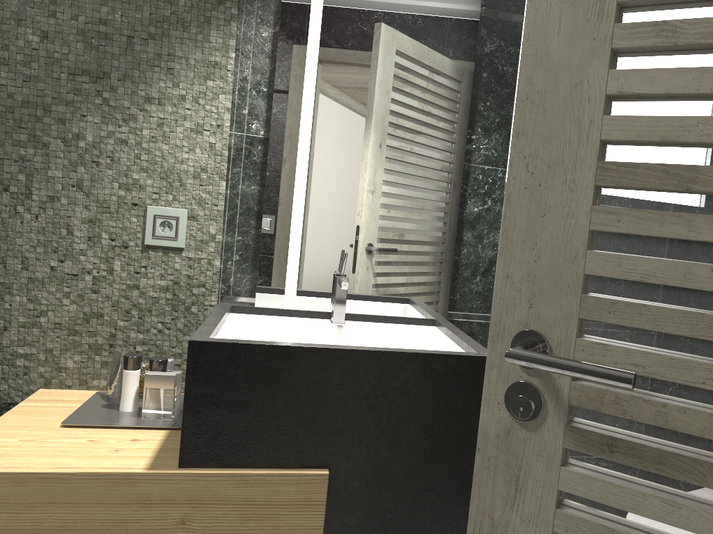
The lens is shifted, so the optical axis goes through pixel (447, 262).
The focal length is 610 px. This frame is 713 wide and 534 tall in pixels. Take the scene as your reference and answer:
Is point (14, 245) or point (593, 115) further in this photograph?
point (14, 245)

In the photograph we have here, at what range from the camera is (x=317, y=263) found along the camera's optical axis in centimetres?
210

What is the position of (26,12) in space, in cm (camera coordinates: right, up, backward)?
(-130, 77, -188)

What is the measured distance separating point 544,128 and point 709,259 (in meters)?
0.31

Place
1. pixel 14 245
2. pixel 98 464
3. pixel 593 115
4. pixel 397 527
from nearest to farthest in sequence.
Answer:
pixel 593 115, pixel 98 464, pixel 397 527, pixel 14 245

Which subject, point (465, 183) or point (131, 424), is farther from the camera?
point (465, 183)

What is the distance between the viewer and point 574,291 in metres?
0.90

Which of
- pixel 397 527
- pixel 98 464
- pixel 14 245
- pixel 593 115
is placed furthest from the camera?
pixel 14 245

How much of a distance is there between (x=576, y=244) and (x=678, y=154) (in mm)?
188

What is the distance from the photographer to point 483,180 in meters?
2.27

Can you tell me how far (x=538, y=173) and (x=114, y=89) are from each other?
163cm

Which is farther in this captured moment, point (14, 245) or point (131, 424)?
point (14, 245)

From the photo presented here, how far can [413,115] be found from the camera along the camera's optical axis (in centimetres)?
214

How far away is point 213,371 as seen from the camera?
151 centimetres

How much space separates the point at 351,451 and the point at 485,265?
937mm

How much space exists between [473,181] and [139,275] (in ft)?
3.92

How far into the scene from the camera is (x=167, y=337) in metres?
2.05

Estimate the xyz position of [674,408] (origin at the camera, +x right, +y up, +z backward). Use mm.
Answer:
(311, -201, -835)

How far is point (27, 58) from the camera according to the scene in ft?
6.19

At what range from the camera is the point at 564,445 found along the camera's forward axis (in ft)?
2.99

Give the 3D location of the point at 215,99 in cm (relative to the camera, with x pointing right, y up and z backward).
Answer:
(-77, 54, -202)

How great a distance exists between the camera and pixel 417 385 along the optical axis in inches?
64.3

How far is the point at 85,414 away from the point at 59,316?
0.38 m
